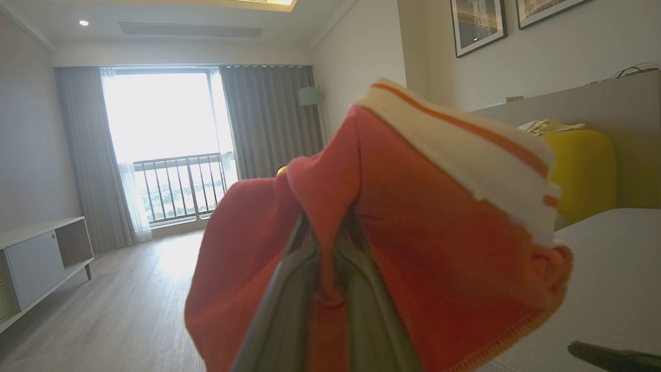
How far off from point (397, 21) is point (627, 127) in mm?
1745

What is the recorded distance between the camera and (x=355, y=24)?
2742mm

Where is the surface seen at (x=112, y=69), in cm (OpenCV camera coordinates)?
(-224.0, -119.4, 280.0)

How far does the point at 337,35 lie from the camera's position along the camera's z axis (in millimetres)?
3095

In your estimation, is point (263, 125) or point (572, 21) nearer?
point (572, 21)

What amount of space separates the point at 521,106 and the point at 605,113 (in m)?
0.371

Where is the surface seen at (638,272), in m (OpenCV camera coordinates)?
(0.613, 0.174, 0.519)

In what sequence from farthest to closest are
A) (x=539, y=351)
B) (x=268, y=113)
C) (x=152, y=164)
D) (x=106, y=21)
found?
1. (x=268, y=113)
2. (x=152, y=164)
3. (x=106, y=21)
4. (x=539, y=351)

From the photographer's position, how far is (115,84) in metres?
2.947

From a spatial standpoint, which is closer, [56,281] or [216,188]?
[56,281]

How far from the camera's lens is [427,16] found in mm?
2239

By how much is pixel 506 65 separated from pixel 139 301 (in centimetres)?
267.6

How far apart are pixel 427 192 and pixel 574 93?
1653mm

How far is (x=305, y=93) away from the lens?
139.90 inches

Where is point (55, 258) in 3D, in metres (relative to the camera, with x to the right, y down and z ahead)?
(-1.584, 0.422, 1.580)

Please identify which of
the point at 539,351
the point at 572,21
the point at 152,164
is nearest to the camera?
the point at 539,351

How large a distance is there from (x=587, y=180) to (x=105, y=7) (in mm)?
3612

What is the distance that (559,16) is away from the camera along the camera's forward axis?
4.720ft

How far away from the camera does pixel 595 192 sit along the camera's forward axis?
1076mm

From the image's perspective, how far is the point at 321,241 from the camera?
0.087 m

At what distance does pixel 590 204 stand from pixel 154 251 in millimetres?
3151

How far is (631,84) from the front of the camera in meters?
1.053

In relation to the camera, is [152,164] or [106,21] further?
[152,164]
